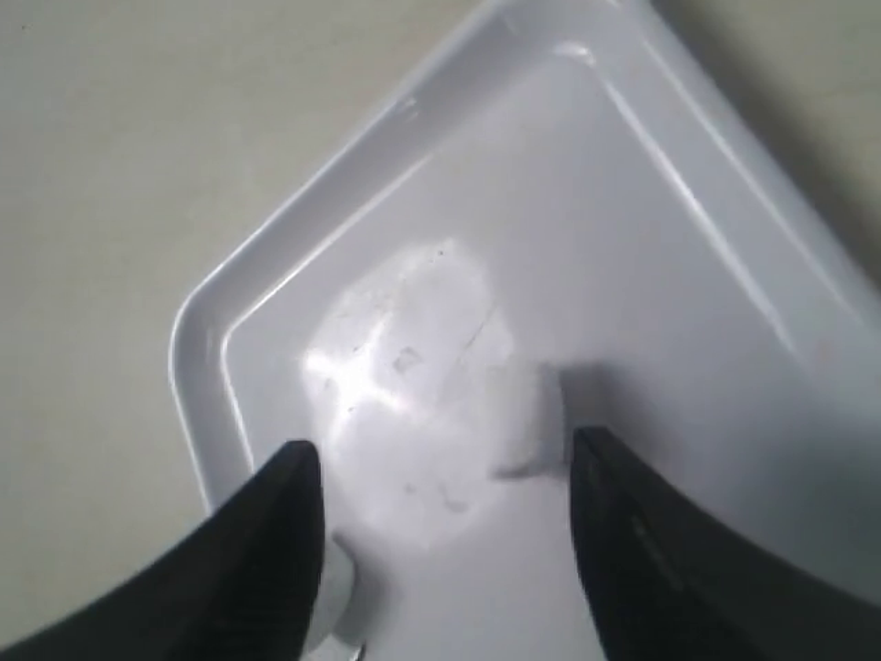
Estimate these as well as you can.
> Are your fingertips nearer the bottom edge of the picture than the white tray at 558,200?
Yes
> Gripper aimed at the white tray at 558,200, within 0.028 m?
No
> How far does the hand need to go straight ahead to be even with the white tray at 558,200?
Approx. 2.5 in
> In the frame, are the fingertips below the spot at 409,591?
No
